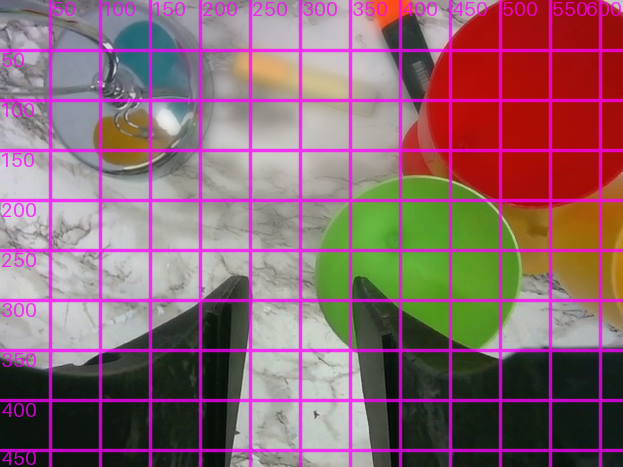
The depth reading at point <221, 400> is 10 centimetres.
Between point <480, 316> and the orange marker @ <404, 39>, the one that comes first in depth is point <480, 316>.
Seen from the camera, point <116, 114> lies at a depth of 32 centimetres.
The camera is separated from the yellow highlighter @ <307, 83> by 30 centimetres.
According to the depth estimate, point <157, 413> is 6 centimetres from the camera.
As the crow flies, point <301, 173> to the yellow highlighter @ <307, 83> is 7 centimetres.
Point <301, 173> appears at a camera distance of 32 centimetres.
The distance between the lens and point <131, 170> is 32 centimetres.
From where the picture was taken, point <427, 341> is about 8 centimetres away.
